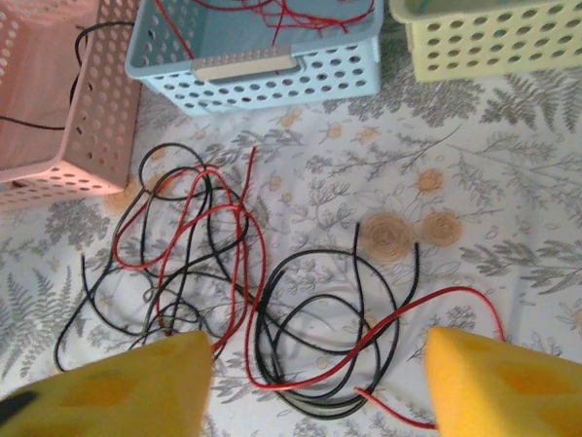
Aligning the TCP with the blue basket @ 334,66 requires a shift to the right.
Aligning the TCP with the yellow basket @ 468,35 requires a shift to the right.
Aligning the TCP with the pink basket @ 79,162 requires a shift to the left.
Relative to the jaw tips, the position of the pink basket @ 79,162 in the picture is higher.
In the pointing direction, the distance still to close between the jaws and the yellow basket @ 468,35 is 21.9 centimeters.
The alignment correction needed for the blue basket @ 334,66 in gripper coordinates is 1.6 centimeters to the right and 4.3 centimeters up.
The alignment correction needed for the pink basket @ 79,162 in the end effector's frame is 19.4 centimeters to the left and 2.9 centimeters down.
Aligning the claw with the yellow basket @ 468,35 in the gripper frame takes 10.9 centimeters to the right and 6.6 centimeters up.
